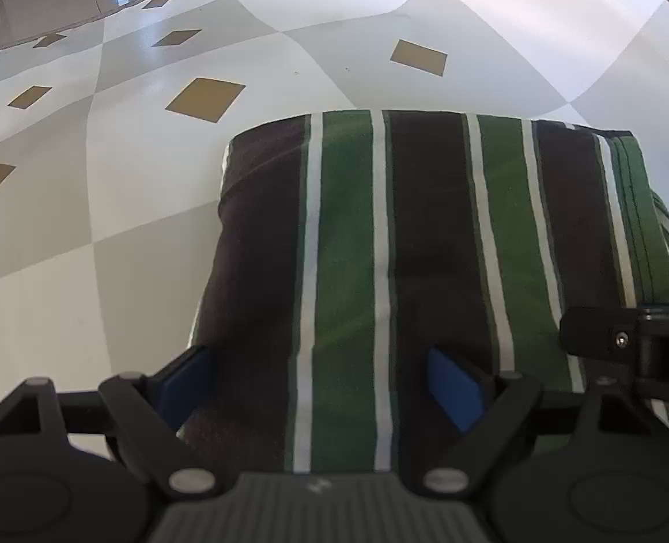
How far apart, point to point, are the checkered desk @ x=79, y=202 and the surface at x=246, y=18?
A: 13.9 cm
B: 64.4 cm
C: 29.9 cm
D: 138.9 cm
Answer: C: 29.9 cm
If you stretched a string from the surface at x=86, y=185 straight to the surface at x=668, y=119, how long would it be?
A: 41.0 cm
B: 57.9 cm
C: 29.0 cm
D: 81.8 cm
Answer: A: 41.0 cm
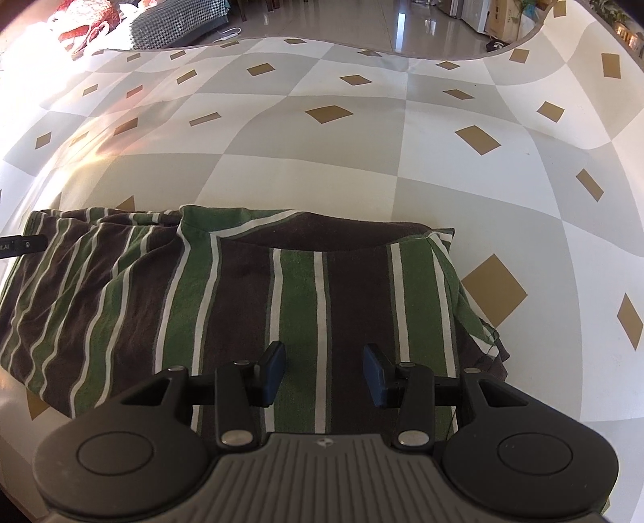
How far apart, point to point, are the checked tablecloth @ x=362, y=172 and the folded striped garment @ x=250, y=297?
A: 95.2 cm
B: 51.8 cm
C: 15.3 cm
D: 28.1 cm
Answer: C: 15.3 cm
If you stretched a string from the surface at x=370, y=110 straight to the surface at x=296, y=362, how long would it be?
A: 60.1 cm
B: 29.6 cm
C: 7.2 cm
D: 14.5 cm
Answer: B: 29.6 cm
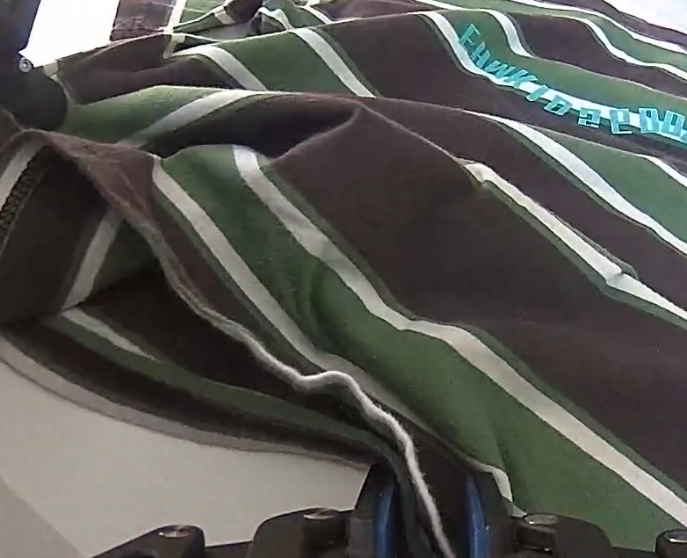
How far apart, point to point, are the surface at x=585, y=27 and the surface at x=543, y=359?
A: 16.2 cm
B: 40.8 cm
C: 25.7 cm
Answer: C: 25.7 cm
If you stretched a string from the surface at x=46, y=378 straight to the surface at x=505, y=301, how long would it be?
A: 24.6 cm
B: 13.8 cm
C: 43.7 cm
Answer: B: 13.8 cm
